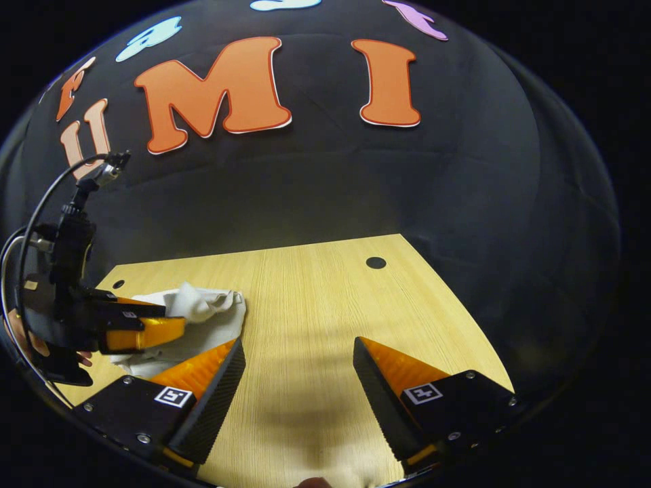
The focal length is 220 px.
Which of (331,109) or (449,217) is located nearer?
(331,109)

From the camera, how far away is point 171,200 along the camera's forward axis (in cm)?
43.0

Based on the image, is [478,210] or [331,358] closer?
[331,358]

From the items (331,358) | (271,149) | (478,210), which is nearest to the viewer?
(331,358)

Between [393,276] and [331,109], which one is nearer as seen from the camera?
[331,109]

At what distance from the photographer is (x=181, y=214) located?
18.21 inches

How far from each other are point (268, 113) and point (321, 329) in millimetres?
465

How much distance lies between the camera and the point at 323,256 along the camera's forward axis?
1.769ft

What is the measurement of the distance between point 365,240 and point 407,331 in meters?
0.326

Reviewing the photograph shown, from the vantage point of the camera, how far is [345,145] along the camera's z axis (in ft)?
1.363

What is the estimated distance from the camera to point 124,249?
48.7 centimetres

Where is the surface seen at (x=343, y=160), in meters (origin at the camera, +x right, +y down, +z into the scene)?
(0.044, -0.203, 0.440)

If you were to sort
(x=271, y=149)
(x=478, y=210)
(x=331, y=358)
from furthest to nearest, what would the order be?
(x=478, y=210) > (x=271, y=149) > (x=331, y=358)

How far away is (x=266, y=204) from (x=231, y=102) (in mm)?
278

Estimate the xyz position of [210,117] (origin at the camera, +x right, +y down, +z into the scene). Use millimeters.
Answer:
(-217, -294, 322)

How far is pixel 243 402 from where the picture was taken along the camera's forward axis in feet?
0.689

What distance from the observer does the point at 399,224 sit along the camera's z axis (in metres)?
0.577

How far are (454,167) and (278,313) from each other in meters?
0.567

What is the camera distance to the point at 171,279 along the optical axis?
466mm

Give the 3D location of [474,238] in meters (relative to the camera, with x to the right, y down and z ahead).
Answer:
(0.450, -0.020, 0.543)

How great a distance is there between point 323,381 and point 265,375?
3.45 inches

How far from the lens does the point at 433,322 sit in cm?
33.5

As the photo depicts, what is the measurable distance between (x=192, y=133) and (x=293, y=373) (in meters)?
0.539
